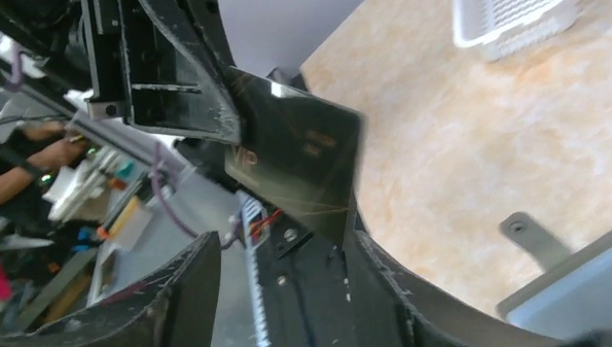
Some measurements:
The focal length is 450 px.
The depth gap between the spot at pixel x=468, y=239 and the farther spot at pixel x=9, y=124 is 380 mm.
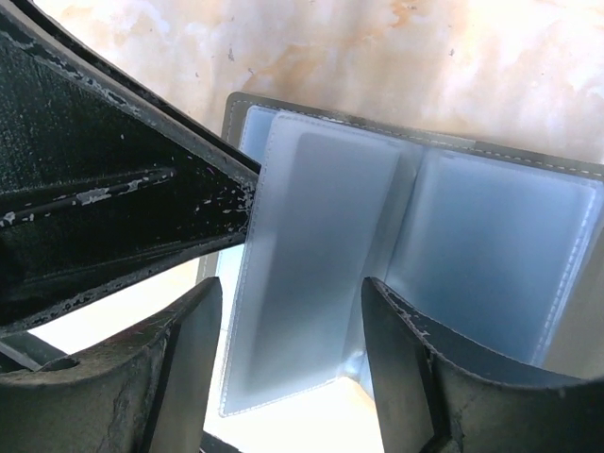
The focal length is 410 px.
The depth gap between the spot at pixel x=30, y=58 and the farther spot at pixel x=166, y=35 is 101 mm.
